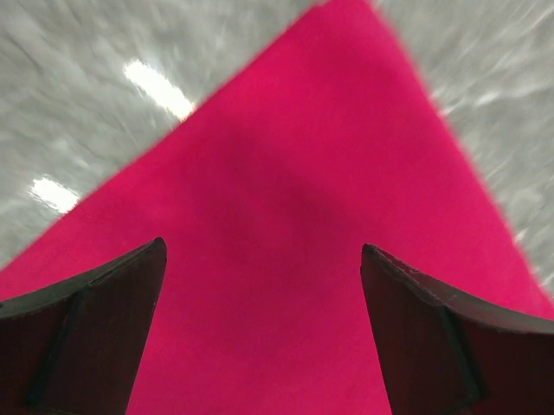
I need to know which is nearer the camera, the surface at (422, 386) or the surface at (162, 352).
the surface at (422, 386)
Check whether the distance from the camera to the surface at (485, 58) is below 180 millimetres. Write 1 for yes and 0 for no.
0
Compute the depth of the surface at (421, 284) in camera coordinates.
around 96 millimetres
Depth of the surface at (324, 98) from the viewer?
around 236 millimetres
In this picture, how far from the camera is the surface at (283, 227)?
around 248 millimetres
